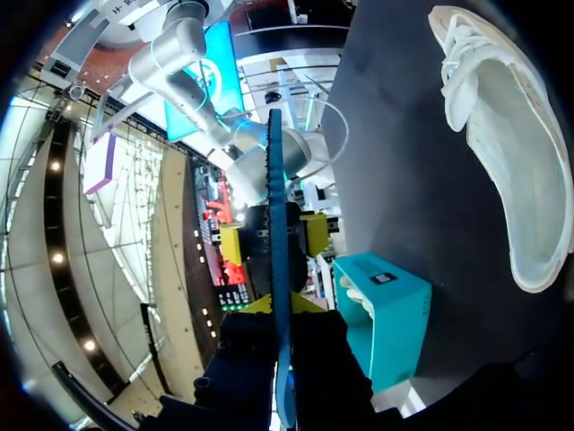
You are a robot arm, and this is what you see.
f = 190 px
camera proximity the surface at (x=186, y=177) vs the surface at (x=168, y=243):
the surface at (x=168, y=243)
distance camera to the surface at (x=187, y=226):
5.63 m
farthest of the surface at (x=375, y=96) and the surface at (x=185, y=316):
the surface at (x=185, y=316)
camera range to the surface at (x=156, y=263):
4.20 m
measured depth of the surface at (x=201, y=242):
6.09 m
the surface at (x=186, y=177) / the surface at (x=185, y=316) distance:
4.56 m
